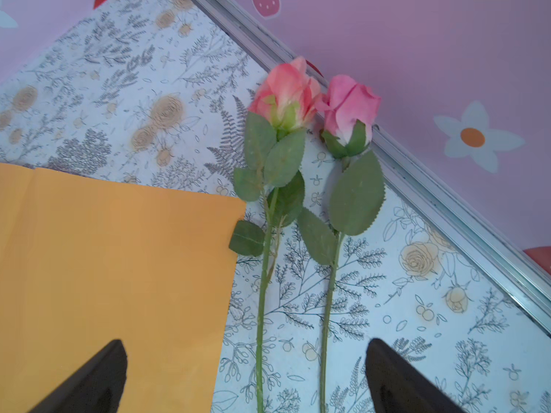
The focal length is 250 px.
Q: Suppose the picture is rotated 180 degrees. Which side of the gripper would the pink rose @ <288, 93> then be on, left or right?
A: left
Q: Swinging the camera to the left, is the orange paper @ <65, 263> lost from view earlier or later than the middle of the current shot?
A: later
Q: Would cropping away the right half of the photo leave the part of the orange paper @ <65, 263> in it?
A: yes
